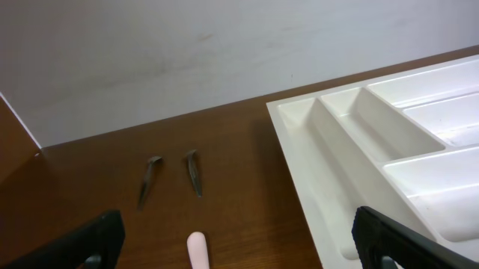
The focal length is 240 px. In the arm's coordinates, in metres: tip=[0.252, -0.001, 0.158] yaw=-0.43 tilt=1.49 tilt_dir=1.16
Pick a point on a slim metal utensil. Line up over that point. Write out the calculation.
Slim metal utensil: at (152, 161)
Where the gripper would land: below the image
Error right in the image ~ -0.208 m
Error up in the image ~ 0.309 m
Image right, in the arm's axes = (cos(yaw), sin(yaw)) = (cos(-0.43), sin(-0.43)) = (0.909, -0.417)
Image up, in the arm's axes = (-sin(yaw), cos(yaw)) = (0.417, 0.909)
Move = error right * image right + error up * image up = -0.208 * (0.909, -0.417) + 0.309 * (0.417, 0.909) = (-0.060, 0.368) m
New position = tip + move = (0.252, -0.001) + (-0.060, 0.368) = (0.192, 0.367) m
Distance to move = sqrt((-0.060)**2 + 0.368**2) = 0.373 m
Lined up before the move (within 0.02 m)? 0.373 >= 0.02, so no
